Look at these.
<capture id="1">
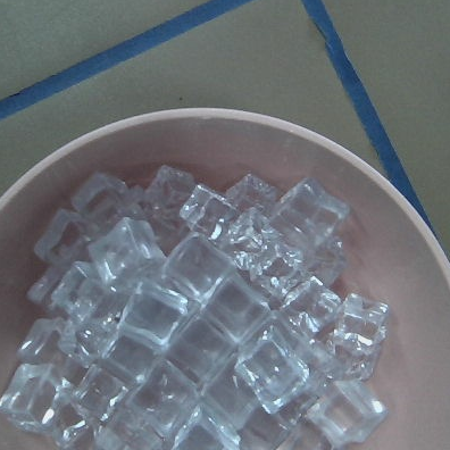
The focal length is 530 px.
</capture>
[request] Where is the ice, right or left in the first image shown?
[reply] right
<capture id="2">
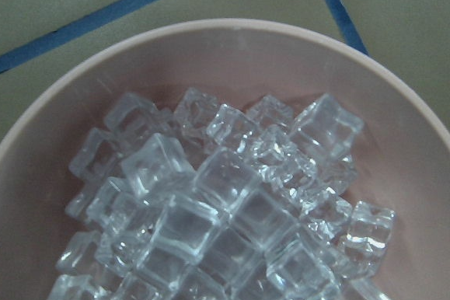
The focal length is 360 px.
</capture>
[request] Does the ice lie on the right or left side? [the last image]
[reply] right
